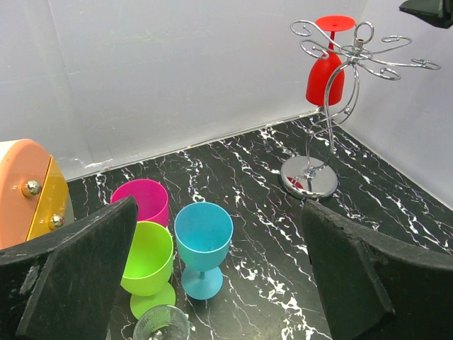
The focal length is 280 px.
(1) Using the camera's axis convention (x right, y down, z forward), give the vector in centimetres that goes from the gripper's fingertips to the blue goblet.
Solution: (-2.6, 6.4, 28.5)
